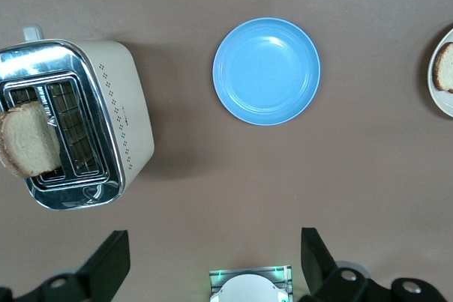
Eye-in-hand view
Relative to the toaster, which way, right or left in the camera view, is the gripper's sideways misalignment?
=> right
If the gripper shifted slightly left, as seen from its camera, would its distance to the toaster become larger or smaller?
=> smaller
